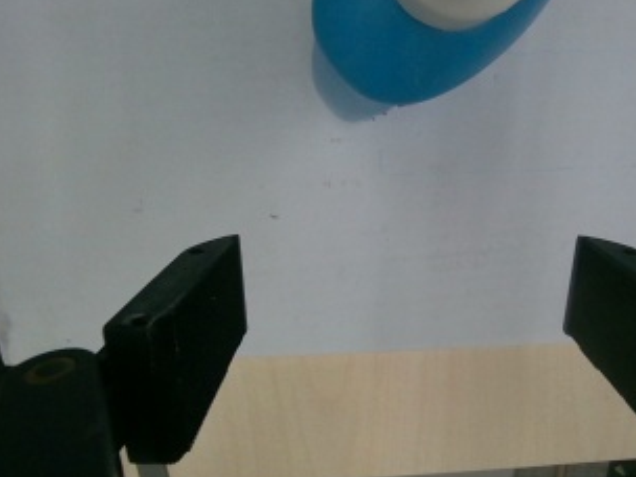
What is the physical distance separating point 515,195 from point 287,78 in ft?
0.528

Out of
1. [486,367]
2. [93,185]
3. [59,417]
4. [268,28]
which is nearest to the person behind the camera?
[59,417]

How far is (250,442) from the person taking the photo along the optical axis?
33.1cm

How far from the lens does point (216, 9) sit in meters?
0.263

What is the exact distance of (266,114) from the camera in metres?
0.276

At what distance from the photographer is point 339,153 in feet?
0.921

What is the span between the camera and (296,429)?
1.074 ft

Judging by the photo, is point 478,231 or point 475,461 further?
point 475,461

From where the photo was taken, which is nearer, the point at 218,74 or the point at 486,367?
the point at 218,74

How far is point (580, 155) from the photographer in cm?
27.7

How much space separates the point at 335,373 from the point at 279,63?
0.672ft

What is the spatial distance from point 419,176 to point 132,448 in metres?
0.240

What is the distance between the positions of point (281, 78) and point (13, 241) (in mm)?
193

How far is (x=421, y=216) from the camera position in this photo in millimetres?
289

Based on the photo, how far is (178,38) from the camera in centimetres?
26.8

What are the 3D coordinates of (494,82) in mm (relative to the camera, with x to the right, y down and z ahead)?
(108, -96, 268)

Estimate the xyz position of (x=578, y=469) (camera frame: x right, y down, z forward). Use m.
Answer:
(0.213, 0.189, 0.350)

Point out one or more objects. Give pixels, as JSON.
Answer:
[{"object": "bottle", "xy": [381, 59]}]
